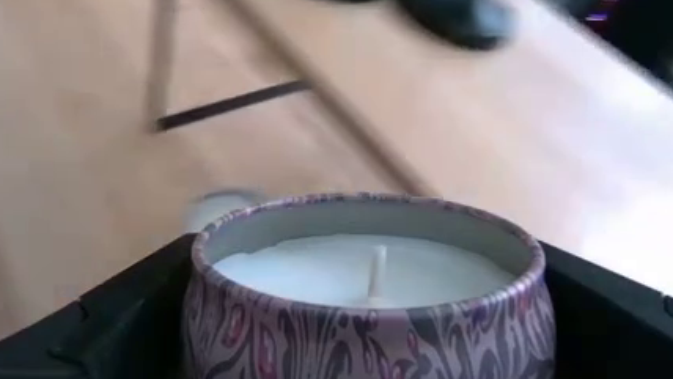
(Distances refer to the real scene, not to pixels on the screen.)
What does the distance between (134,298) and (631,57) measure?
2792 mm

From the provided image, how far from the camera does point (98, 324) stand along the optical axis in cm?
6.6

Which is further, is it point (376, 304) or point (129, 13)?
point (129, 13)

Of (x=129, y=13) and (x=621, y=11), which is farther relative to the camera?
(x=621, y=11)

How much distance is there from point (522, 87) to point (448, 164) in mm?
81

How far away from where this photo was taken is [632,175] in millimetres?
229

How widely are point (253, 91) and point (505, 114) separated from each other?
23.7cm

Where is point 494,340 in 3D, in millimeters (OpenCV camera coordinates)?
(20, 19, 68)

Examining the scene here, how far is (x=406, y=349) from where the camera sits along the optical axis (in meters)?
0.063

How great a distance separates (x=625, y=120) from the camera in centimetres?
25.8

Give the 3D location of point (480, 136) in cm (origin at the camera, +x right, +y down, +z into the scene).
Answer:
(6.0, -2.2, 21.5)

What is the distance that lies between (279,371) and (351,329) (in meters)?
0.011

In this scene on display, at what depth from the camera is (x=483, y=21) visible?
0.259 metres

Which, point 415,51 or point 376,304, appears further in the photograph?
point 415,51

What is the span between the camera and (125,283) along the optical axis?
79 mm

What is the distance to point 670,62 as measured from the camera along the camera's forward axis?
2393mm

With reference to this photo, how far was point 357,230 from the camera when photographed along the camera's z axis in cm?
10.6
